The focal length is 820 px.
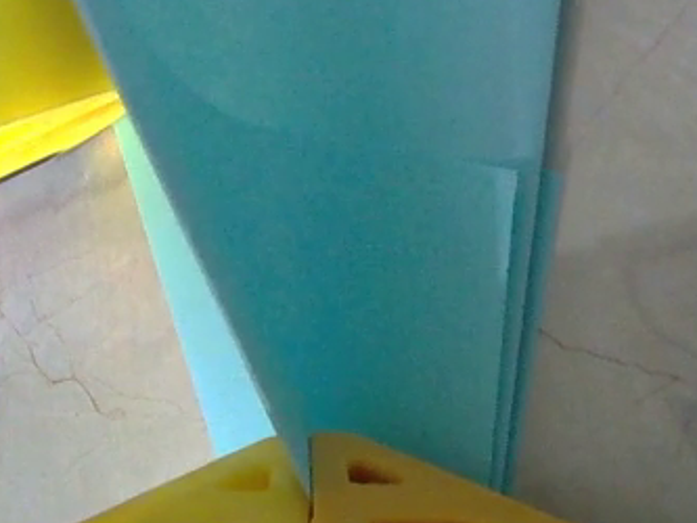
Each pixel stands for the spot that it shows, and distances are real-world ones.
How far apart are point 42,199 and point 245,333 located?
0.312 ft

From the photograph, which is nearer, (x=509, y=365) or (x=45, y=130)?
(x=509, y=365)

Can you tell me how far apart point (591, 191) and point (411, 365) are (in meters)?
0.026

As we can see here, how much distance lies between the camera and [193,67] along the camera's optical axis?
0.289 ft

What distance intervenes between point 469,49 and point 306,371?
3.9cm

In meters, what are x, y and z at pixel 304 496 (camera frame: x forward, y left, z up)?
(0.078, 0.004, -0.022)

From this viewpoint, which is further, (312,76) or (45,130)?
(45,130)

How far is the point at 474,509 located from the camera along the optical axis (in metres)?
0.075

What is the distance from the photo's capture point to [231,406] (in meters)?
0.123

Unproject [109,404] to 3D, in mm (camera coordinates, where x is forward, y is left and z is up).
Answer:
(149, 43, -26)

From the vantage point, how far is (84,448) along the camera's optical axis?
15.6 cm

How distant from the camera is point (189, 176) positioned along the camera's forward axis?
9.0 centimetres

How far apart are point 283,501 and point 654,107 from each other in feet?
0.161

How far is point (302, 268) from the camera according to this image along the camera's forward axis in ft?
0.296

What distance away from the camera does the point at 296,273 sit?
0.090m

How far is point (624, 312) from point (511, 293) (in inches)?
0.43

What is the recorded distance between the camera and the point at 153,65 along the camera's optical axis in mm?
88

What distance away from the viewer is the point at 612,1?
77 mm

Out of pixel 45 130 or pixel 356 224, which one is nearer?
pixel 356 224

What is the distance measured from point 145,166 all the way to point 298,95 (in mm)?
60

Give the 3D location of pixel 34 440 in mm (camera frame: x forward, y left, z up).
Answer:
(173, 66, -37)
